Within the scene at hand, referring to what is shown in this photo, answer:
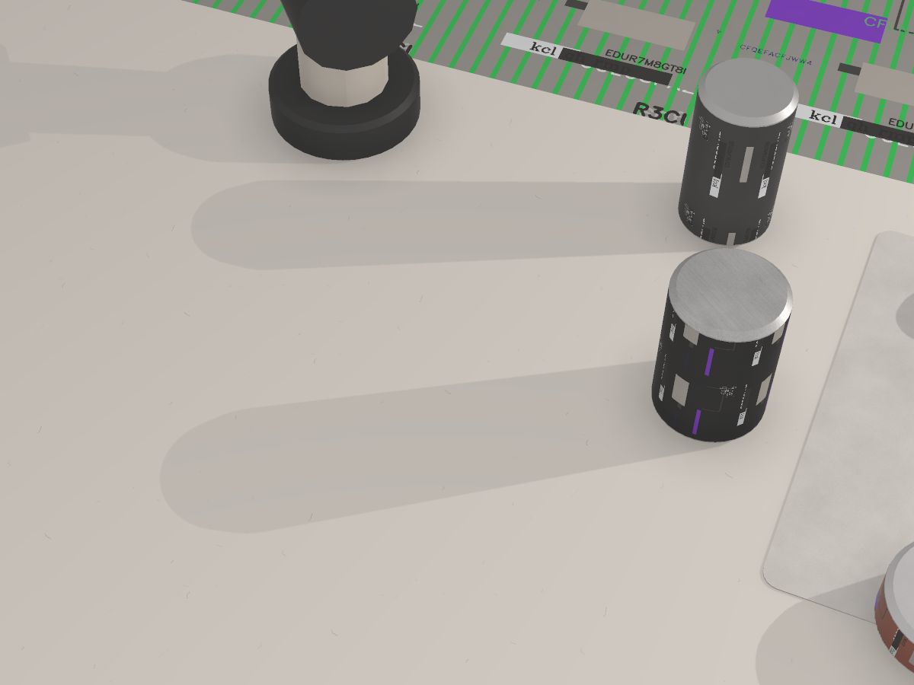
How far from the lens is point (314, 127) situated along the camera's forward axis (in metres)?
1.138

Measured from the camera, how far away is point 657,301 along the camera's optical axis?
1078mm

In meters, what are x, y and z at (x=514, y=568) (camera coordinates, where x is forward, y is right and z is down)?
(0.945, 0.034, 0.136)

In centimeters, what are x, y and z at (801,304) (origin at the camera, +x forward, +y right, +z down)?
(107.8, 23.5, -2.6)

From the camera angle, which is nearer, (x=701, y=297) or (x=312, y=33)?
(x=701, y=297)

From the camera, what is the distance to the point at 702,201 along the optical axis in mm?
1084

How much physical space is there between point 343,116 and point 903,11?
139.1 cm

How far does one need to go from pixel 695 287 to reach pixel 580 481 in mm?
143

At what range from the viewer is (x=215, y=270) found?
3.587ft

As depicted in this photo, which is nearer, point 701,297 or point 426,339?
point 701,297

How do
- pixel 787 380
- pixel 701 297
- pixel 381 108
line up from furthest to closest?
1. pixel 381 108
2. pixel 787 380
3. pixel 701 297

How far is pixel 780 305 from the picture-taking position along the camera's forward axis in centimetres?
93.2

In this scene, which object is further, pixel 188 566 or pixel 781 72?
pixel 781 72

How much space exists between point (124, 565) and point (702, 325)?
37.2cm

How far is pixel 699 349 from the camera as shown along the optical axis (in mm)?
935

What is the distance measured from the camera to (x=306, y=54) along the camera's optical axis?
1.079 meters

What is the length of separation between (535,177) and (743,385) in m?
0.272

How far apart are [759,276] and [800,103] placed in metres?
1.279

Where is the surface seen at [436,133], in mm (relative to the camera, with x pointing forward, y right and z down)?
(1181, -15, -157)

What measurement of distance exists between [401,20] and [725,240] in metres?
0.272

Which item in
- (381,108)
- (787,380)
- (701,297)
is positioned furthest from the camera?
(381,108)

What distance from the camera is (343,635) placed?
3.005 feet

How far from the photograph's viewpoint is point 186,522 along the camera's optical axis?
96.4cm
